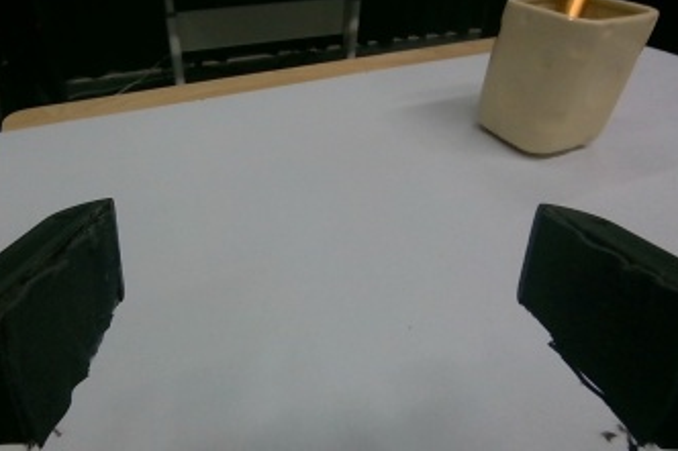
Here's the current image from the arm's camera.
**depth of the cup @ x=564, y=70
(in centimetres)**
Roughly 32.1 centimetres from the viewpoint.

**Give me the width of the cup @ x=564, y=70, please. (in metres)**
I'd estimate 0.101 metres.

